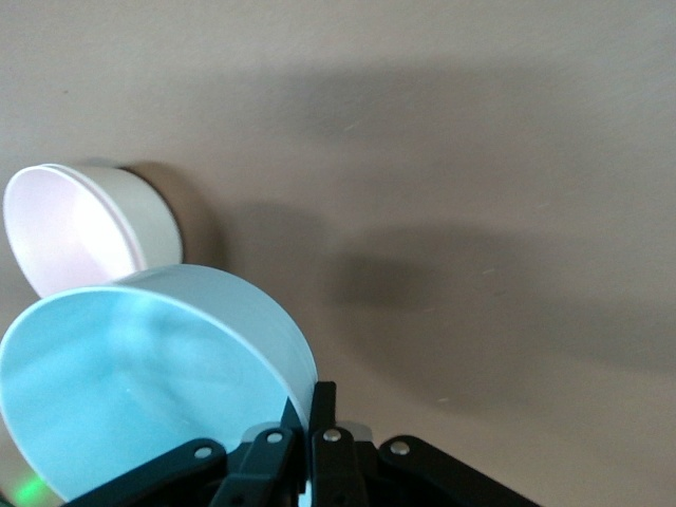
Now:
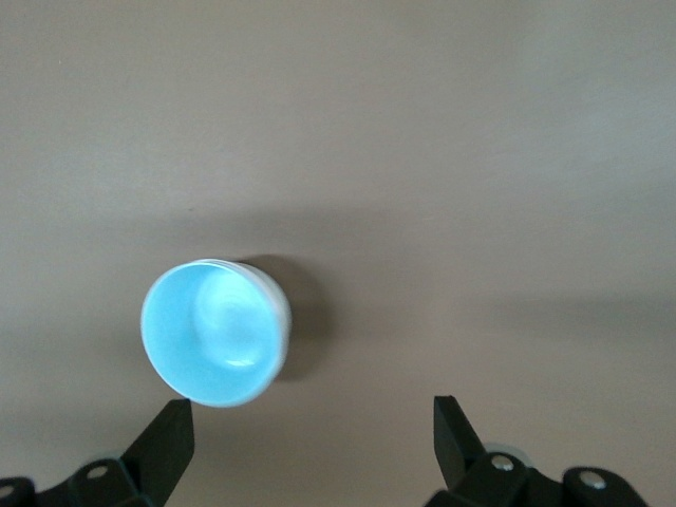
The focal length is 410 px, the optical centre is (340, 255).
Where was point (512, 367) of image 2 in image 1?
[443, 353]
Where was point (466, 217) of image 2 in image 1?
[395, 130]
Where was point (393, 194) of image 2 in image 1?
[293, 86]
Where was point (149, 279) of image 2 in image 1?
hidden
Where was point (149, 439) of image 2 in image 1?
on the gripper
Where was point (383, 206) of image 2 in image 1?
[281, 103]
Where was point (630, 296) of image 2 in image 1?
[639, 290]
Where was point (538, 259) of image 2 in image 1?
[498, 210]
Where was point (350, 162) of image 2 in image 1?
[235, 29]
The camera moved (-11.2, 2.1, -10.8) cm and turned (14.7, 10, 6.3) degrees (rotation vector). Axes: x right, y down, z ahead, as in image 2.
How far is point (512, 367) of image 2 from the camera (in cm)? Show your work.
Match in image 1: (443, 353)
Lens distortion: small
Corrected for the turn = (443, 353) rotated by (-14.7, -10, -6.3) degrees = (392, 460)
Shift in x = 392 - 512 = -120 px
Pixels from centre = 392 - 340 = 52 px
Depth = (focal length · move right - pixels from centre · move ahead) / shift = (410 · (-11.2) - 52 · (-10.8)) / (-120) = (-4592 - (-561.6)) / (-120) = -4030.4 / (-120) = 33.6 cm
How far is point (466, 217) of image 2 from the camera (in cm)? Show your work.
Match in image 1: (395, 130)
Lens distortion: small
Corrected for the turn = (395, 130) rotated by (-14.7, -10, -6.3) degrees = (314, 238)
Shift in x = 314 - 466 = -152 px
Pixels from centre = 314 - 340 = -26 px
Depth = (focal length · move right - pixels from centre · move ahead) / shift = (410 · (-11.2) - (-26) · (-10.8)) / (-152) = (-4592 - 280.8) / (-152) = -4872.8 / (-152) = 32.1 cm
